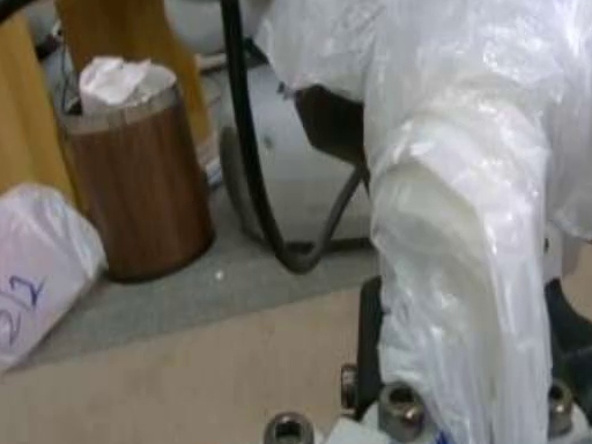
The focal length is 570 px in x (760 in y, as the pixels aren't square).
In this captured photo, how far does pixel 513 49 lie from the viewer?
0.331 feet

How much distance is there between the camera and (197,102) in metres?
1.47

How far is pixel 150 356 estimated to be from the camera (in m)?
0.91

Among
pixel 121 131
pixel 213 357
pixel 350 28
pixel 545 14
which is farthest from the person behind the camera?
pixel 121 131

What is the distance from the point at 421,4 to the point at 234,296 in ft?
2.96

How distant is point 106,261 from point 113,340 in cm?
20.8

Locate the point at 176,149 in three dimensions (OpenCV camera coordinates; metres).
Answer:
(-0.215, -0.099, 1.101)

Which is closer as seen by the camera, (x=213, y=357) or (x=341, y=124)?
(x=341, y=124)

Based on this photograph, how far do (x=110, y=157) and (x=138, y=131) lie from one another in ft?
0.20

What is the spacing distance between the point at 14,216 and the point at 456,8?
3.508 ft

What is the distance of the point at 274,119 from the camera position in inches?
40.79

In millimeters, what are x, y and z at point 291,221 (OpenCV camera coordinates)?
(-3, 0, 1029)

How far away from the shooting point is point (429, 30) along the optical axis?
10.9 cm

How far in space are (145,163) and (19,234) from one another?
0.22m

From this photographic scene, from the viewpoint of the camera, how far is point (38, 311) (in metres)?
1.02

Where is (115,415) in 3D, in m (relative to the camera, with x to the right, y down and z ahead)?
(-0.244, 0.201, 0.810)

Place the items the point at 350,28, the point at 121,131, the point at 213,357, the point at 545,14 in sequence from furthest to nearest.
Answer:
the point at 121,131 → the point at 213,357 → the point at 350,28 → the point at 545,14

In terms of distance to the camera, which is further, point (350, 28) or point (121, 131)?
point (121, 131)

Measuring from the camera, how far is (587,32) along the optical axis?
0.335ft

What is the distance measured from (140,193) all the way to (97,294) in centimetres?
17.7

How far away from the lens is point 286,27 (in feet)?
0.48

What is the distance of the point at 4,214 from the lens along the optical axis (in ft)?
3.43

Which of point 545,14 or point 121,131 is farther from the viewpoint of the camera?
point 121,131
